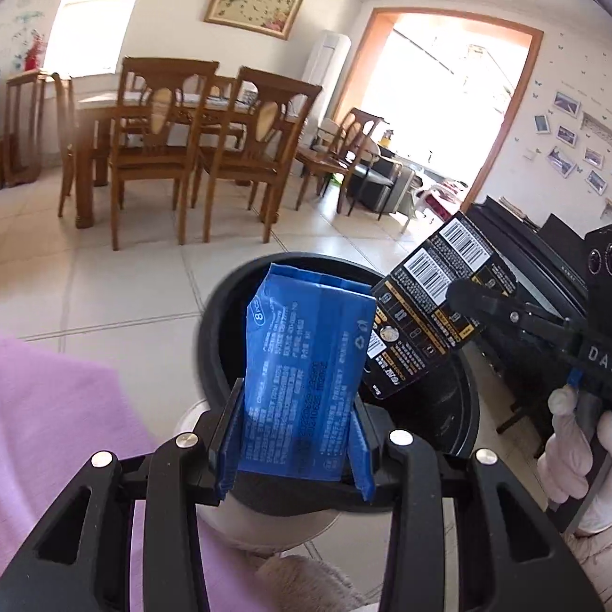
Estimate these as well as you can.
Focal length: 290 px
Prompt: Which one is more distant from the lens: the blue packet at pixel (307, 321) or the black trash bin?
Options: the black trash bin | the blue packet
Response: the black trash bin

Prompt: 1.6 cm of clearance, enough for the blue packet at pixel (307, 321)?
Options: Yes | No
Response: No

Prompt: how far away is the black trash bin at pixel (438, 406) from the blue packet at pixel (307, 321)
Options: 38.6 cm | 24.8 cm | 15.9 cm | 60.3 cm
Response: 24.8 cm

